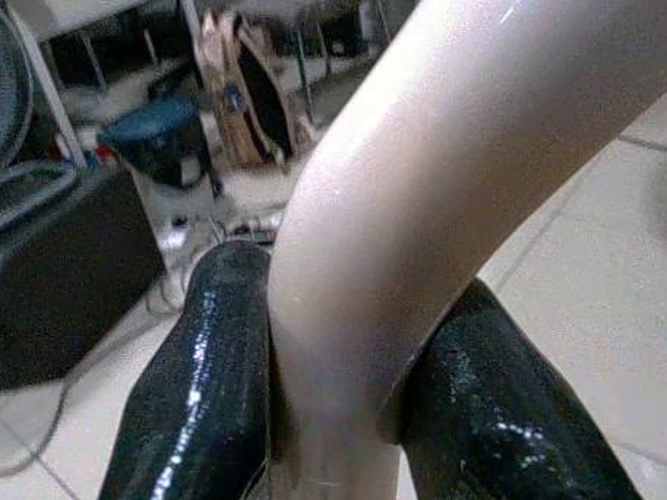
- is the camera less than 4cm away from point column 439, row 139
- no
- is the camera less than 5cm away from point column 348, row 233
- no
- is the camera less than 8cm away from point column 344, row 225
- yes
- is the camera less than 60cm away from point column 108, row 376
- no
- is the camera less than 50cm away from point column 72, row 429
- no
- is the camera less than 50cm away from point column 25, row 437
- no
